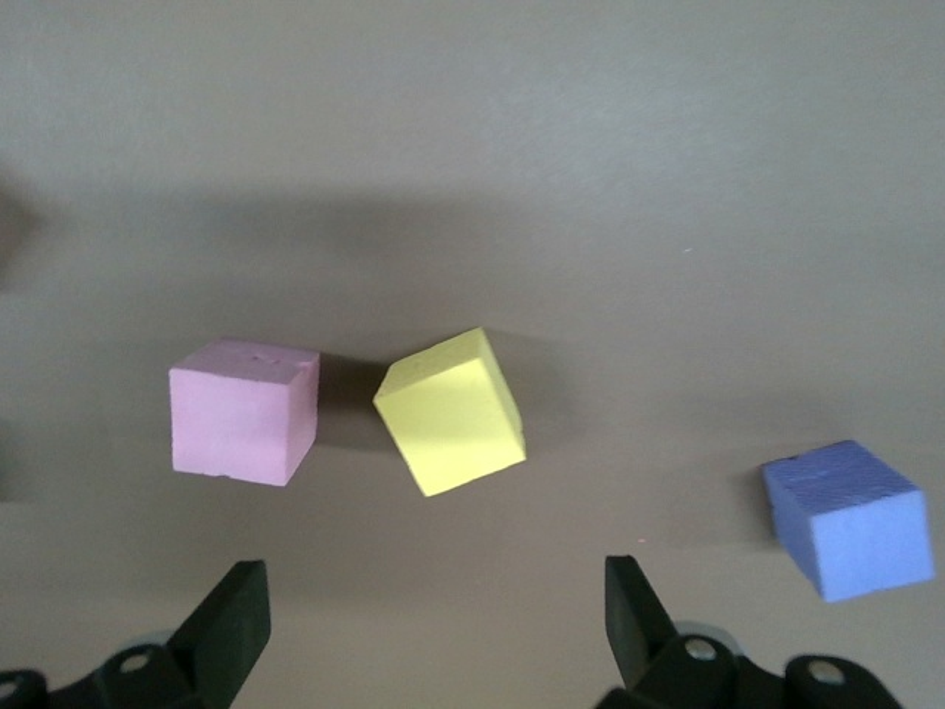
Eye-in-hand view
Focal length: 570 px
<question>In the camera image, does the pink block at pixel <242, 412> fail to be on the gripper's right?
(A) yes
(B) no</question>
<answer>A</answer>
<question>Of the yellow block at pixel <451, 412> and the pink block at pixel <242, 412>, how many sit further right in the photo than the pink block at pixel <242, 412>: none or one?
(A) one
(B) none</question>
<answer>A</answer>
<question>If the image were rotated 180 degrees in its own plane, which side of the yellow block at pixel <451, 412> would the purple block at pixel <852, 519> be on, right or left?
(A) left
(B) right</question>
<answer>A</answer>
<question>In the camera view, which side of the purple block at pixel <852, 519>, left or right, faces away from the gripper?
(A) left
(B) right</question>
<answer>B</answer>
